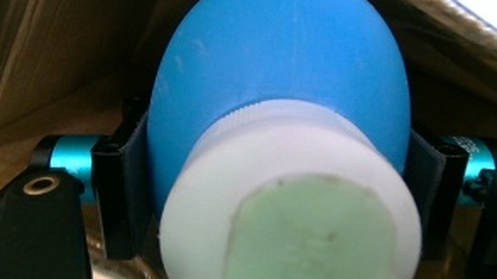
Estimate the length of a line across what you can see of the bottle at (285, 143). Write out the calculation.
Physical span ≈ 6.0 cm
Edges: (148, 156), (408, 133)
Span in pixels = sqrt((408 - 148)^2 + (156 - 133)^2) = 261 px
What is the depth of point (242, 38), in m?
0.08
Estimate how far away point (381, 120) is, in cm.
7.8
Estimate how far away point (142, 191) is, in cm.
8.7
